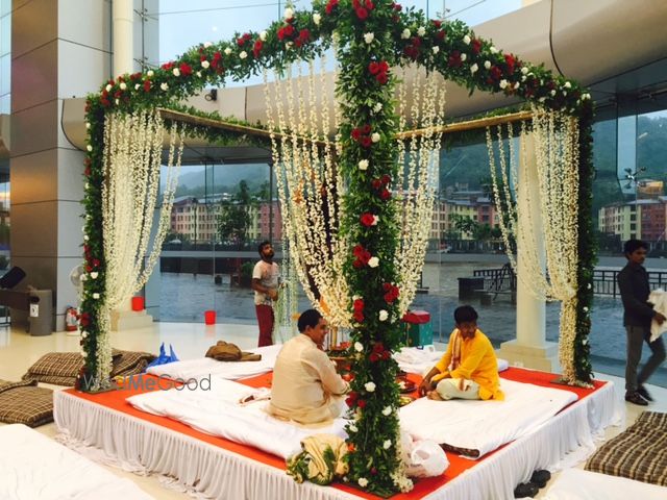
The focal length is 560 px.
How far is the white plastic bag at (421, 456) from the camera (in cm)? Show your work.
Endpoints: (401, 453), (446, 453)
Real size ≈ 25.1 cm
Size in the image = 446 - 401 = 45 px
Distance = focal length · real size / size in the image = 560 · 25.1 / 45 = 312.4 cm
